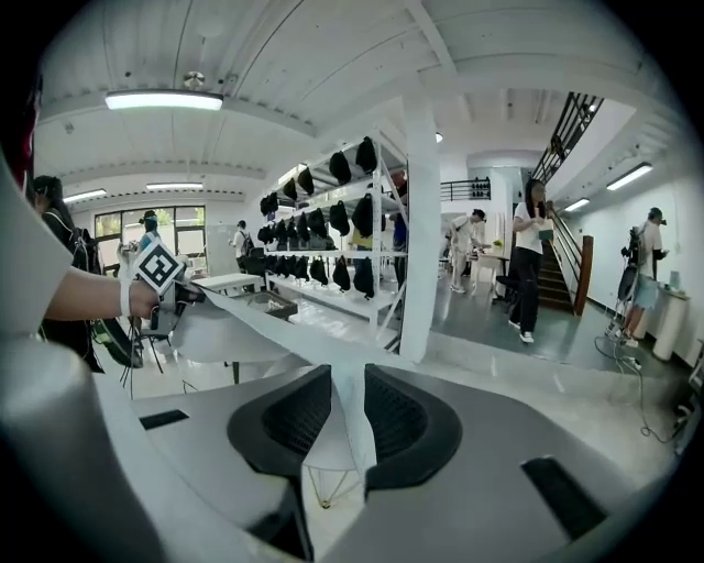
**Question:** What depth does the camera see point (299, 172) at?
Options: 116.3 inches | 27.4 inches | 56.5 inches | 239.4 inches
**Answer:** 56.5 inches

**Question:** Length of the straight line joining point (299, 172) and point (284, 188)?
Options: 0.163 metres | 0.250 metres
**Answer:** 0.250 metres

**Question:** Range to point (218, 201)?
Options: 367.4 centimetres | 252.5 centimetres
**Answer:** 367.4 centimetres

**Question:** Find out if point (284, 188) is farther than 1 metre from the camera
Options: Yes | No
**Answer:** Yes

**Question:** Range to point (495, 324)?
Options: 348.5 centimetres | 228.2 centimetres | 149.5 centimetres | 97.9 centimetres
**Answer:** 149.5 centimetres

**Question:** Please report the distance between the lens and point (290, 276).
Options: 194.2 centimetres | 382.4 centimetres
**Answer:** 194.2 centimetres

